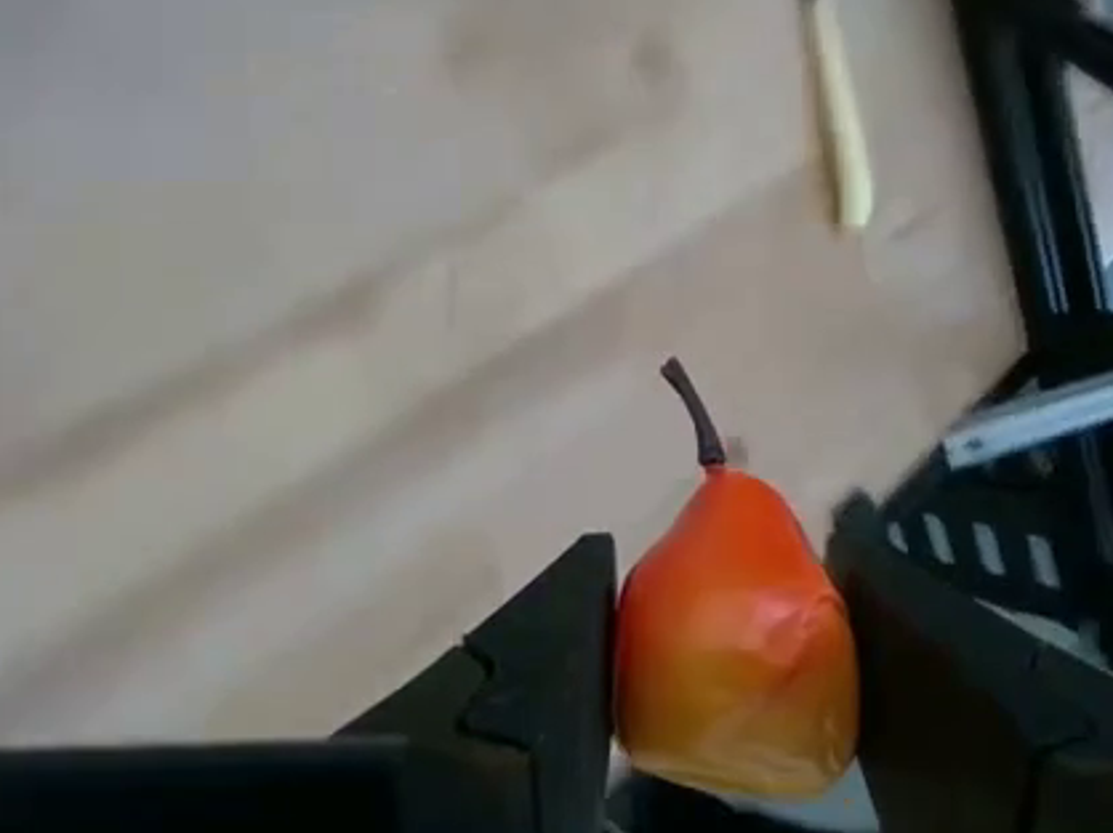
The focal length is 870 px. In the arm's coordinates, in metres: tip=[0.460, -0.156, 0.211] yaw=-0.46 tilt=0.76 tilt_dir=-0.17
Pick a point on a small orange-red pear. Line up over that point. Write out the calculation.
Small orange-red pear: at (730, 642)
Going straight down, the gripper lands at: (215, 401)
Offset right in the picture ~ -0.017 m, after correcting for the viewing angle (in raw pixels, the point is right of the landing spot)
Offset up in the picture ~ 0.000 m
Picture right, in the arm's axes = (cos(yaw), sin(yaw)) = (cos(-0.46), sin(-0.46)) = (0.896, -0.444)
Picture up, in the arm's axes = (-sin(yaw), cos(yaw)) = (0.444, 0.896)
Move = offset right * picture right + offset up * picture up = -0.017 * (0.896, -0.444) + 0.000 * (0.444, 0.896) = (-0.015, 0.008) m
Target = tip + move = (0.460, -0.156) + (-0.015, 0.008) = (0.445, -0.148) m
Length of the move = sqrt((-0.015)**2 + 0.008**2) = 0.017 m
Lined up already (within 0.02 m)? 0.017 < 0.02, so yes
